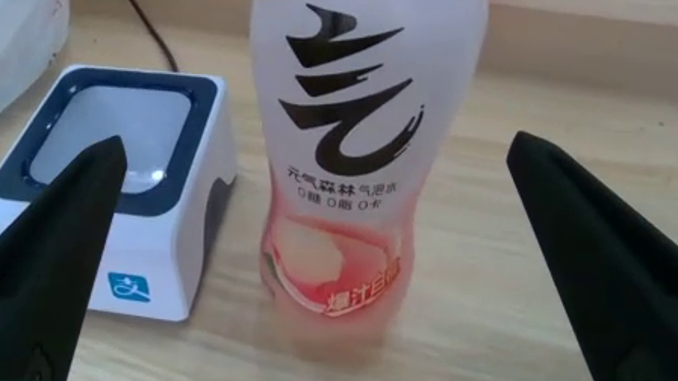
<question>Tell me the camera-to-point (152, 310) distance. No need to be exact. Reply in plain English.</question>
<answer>22 centimetres from the camera.</answer>
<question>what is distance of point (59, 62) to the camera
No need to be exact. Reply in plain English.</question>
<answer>The depth is 39 centimetres.</answer>
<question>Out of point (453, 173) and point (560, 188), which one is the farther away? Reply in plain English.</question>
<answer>Probably point (453, 173).</answer>
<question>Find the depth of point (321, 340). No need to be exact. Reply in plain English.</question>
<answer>Approximately 24 centimetres.</answer>
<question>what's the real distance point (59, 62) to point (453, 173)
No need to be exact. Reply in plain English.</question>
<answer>I'd say 33 centimetres.</answer>
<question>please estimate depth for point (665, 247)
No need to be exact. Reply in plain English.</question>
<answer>Depth: 9 centimetres.</answer>
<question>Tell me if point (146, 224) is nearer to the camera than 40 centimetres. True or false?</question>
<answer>True.</answer>
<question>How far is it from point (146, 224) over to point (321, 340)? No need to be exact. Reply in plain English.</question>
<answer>About 10 centimetres.</answer>
